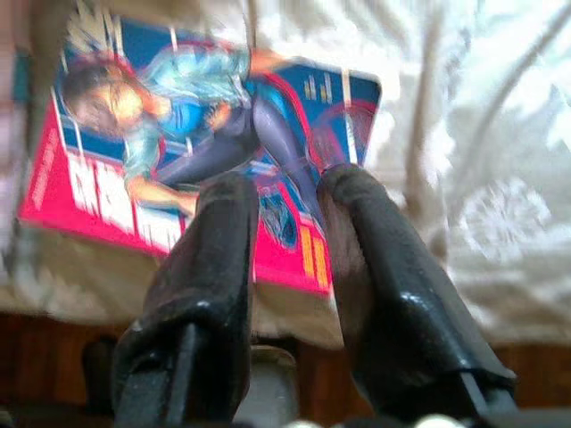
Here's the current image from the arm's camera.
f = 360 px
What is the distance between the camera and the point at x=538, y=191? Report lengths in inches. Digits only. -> 11.5
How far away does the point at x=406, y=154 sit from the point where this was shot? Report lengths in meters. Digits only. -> 0.280
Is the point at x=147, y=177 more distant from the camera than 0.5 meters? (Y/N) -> N
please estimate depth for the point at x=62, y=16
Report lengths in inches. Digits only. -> 9.5
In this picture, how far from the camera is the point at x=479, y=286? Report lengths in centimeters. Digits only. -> 30.0
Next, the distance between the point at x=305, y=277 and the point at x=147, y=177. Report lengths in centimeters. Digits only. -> 12.6
